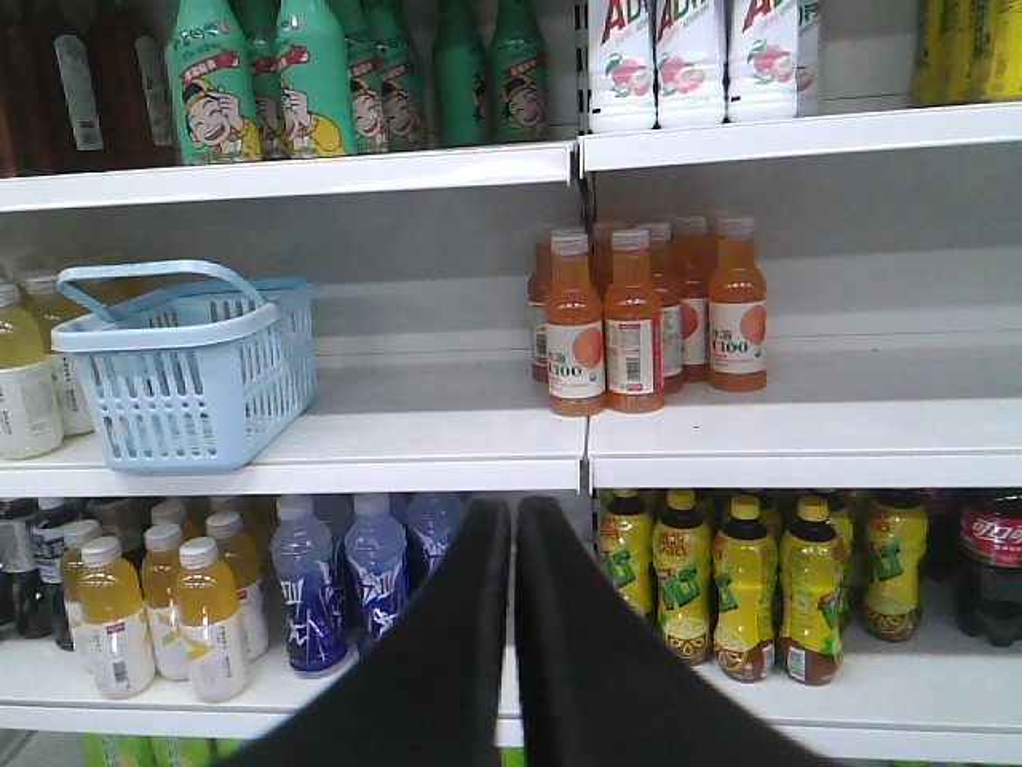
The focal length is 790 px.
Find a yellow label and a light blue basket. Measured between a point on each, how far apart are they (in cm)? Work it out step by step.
Yellow label: at (679, 550), depth ≈ 86.3 cm
Light blue basket: at (197, 371), depth ≈ 74.3 cm
Difference in the image plane ≈ 51.6 cm
Depth difference = 86.3 - 74.3 = 12.0 cm
Distance = √(difference in the image plane² + depth difference²) = √(51.6² + 12.0²) = 53.0 cm
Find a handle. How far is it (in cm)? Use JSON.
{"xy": [186, 264], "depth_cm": 72.9}
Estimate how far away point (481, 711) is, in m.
0.066
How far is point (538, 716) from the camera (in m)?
0.079
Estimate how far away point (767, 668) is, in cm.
86.4
